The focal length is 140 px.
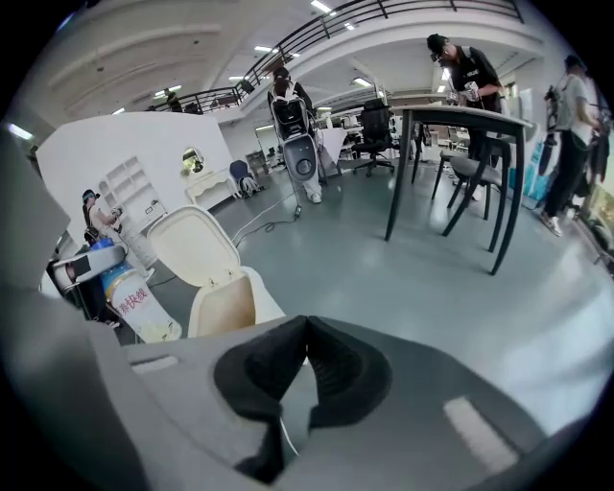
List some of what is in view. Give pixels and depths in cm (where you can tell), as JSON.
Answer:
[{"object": "held bottle", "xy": [134, 301]}, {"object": "bin", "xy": [225, 301], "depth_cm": 40.6}]

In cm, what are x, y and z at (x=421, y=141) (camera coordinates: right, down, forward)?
(114.0, -104.3, 104.6)

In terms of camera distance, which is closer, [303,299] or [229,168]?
[303,299]

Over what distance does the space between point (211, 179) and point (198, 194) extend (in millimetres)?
407

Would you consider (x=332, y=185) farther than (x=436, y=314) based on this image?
Yes

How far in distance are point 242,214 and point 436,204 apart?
2414 millimetres

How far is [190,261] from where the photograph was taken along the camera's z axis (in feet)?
1.06

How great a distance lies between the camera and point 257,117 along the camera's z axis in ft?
16.90

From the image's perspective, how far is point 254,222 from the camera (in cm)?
166.9

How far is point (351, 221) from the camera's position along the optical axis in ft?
3.78

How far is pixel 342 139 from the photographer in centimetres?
186.6

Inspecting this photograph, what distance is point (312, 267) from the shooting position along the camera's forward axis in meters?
0.89

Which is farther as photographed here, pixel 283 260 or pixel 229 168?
pixel 229 168

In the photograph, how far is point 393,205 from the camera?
27.89 inches

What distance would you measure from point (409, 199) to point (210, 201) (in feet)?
12.30

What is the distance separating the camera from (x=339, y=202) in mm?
1479

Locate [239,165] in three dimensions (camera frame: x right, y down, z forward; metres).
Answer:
(-1.635, -1.881, 2.984)

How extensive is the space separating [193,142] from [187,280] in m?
3.71
